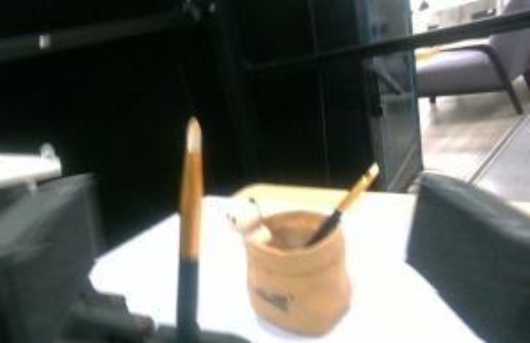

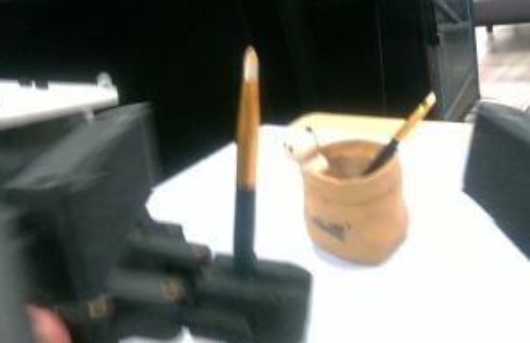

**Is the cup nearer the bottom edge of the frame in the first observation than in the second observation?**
yes

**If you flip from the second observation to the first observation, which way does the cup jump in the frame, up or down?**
down

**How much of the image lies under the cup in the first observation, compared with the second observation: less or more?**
less

